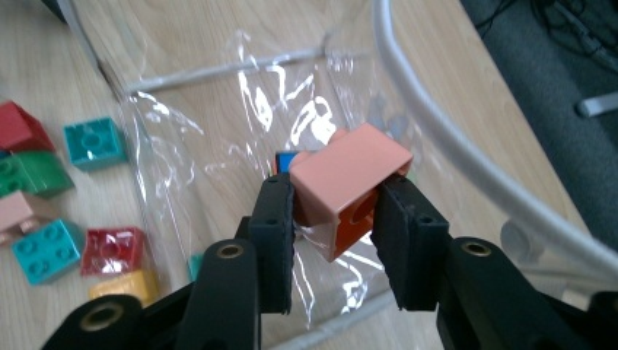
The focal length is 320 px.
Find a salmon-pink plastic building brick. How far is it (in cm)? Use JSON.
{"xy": [335, 188], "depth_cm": 8.7}
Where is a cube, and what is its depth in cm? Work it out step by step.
Location: (94, 140)
Edge pixels: (89, 122), (100, 169)
Apparent size = √((100 − 89)² + (169 − 122)²) = 48 px
True size ≈ 3.6 cm
Distance = focal length × true size ÷ apparent size = 320 × 3.6 ÷ 48 = 24.0 cm
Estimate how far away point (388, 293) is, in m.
0.264
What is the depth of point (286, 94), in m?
0.301
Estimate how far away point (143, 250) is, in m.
0.230
